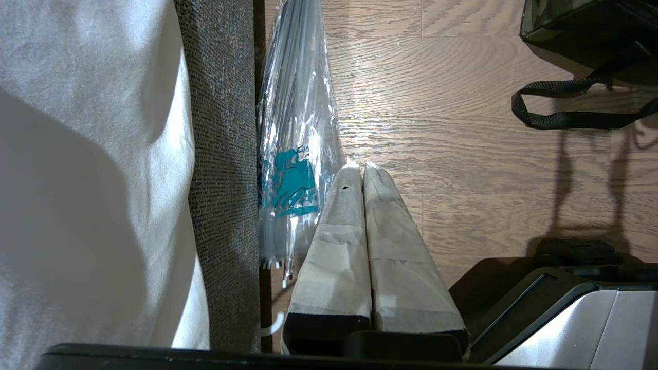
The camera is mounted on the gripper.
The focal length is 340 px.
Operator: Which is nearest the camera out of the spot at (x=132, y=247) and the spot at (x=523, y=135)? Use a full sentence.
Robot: Measured from the camera, the closer of the spot at (x=132, y=247) and the spot at (x=523, y=135) is the spot at (x=132, y=247).
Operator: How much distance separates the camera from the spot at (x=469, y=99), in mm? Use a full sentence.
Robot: From the lens, the spot at (x=469, y=99) is about 559 millimetres away.
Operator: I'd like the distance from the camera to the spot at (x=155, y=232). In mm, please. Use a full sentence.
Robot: The distance from the camera to the spot at (x=155, y=232) is 216 millimetres.
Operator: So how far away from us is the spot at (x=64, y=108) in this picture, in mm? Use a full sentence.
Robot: The spot at (x=64, y=108) lies at roughly 158 millimetres from the camera.
